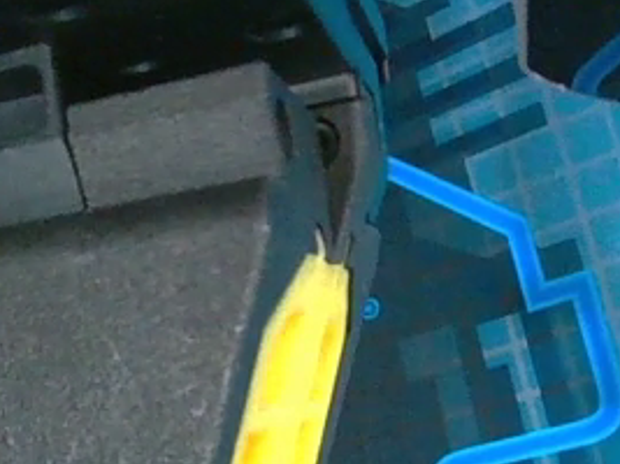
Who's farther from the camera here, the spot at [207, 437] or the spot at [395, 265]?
The spot at [395, 265] is farther.
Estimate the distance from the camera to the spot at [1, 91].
Close to 0.087 metres.
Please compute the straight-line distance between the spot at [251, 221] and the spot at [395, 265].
0.667 metres or so.
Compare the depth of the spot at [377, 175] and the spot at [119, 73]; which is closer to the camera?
It's the spot at [119, 73].
